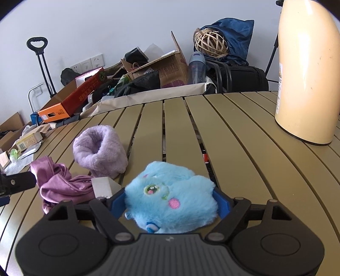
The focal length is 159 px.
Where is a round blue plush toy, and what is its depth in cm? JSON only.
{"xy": [170, 198], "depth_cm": 11.3}
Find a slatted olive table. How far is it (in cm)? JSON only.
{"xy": [244, 148], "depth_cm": 22.1}
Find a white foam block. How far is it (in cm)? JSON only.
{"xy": [102, 187], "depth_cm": 14.8}
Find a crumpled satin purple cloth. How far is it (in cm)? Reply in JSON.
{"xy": [57, 182], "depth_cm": 14.2}
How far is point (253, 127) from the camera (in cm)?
26.1
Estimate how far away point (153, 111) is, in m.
0.394
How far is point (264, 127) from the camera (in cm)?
25.4
